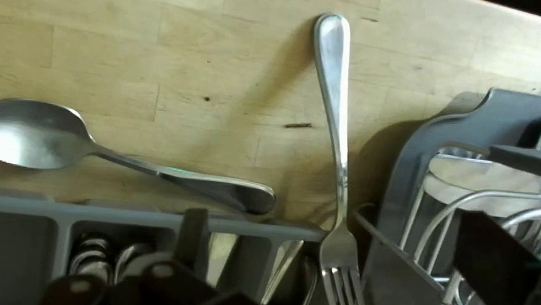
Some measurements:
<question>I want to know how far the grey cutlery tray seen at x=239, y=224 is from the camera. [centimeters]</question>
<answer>It's 27.9 cm away.</answer>
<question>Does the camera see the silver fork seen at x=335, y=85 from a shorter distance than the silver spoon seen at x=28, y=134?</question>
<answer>No</answer>
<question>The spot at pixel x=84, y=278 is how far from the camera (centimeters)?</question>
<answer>I'd say 10.5 cm.</answer>
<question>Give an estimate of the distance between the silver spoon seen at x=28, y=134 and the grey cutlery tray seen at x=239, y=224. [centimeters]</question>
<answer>I'd say 13.0 cm.</answer>
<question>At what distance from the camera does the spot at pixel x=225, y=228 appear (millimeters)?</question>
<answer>Looks like 276 mm.</answer>
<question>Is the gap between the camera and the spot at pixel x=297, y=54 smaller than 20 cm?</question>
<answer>No</answer>
